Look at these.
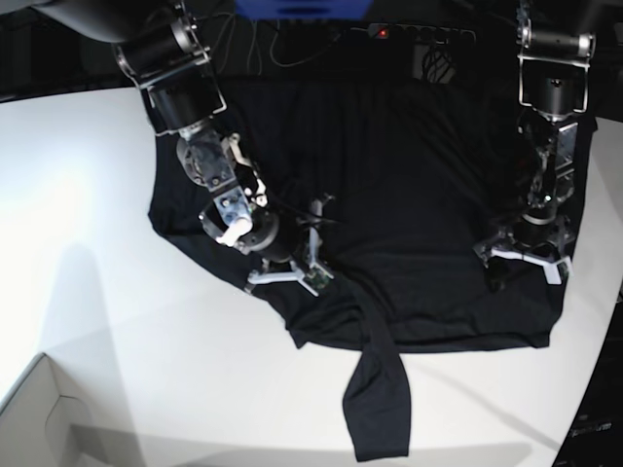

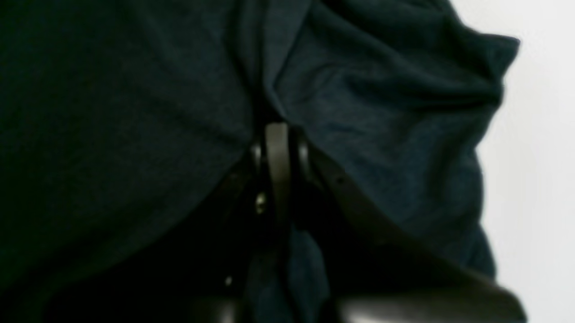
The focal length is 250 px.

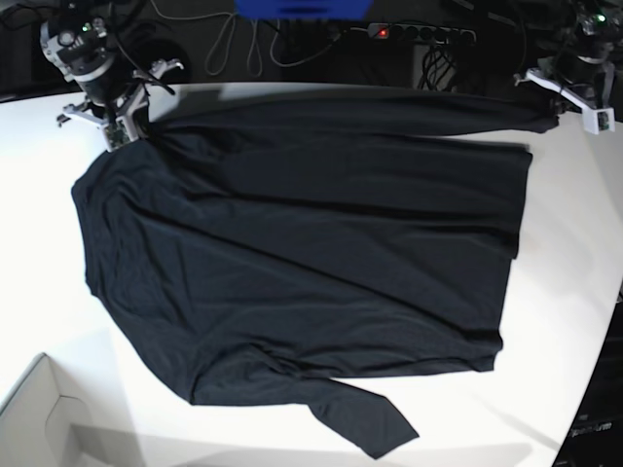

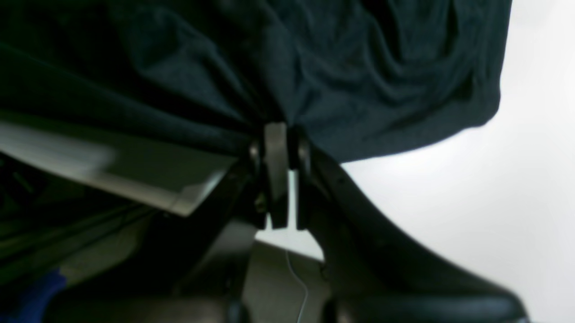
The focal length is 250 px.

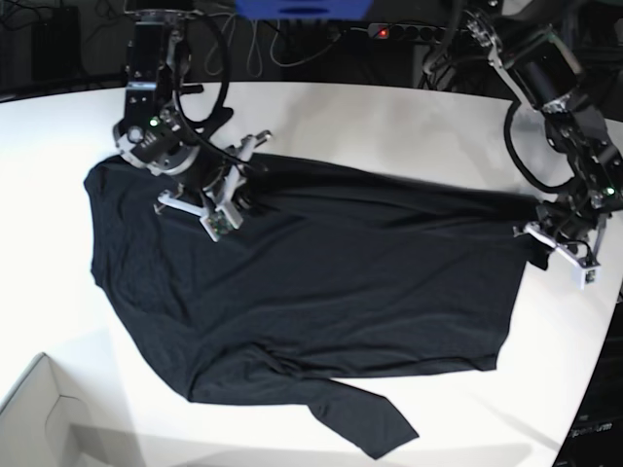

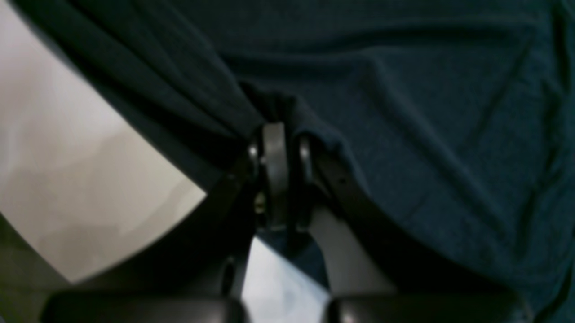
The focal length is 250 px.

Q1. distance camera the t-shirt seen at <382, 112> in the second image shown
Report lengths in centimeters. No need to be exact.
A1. 14

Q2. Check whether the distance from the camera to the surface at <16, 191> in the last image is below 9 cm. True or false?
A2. False.

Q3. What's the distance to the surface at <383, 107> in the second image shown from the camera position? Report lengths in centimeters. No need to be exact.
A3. 14

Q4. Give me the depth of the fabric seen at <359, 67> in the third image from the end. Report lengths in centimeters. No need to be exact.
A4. 16

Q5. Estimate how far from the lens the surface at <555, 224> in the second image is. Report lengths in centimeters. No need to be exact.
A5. 15

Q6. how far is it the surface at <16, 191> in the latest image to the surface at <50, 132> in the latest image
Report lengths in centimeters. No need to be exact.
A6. 4

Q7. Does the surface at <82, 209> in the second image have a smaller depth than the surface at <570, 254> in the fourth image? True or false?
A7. True.

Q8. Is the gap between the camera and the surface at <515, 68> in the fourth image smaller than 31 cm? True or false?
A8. True.

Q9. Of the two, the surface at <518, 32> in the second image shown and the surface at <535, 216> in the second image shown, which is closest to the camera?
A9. surface at <535, 216> in the second image shown

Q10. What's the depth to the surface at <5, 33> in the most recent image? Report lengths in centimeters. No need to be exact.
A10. 16

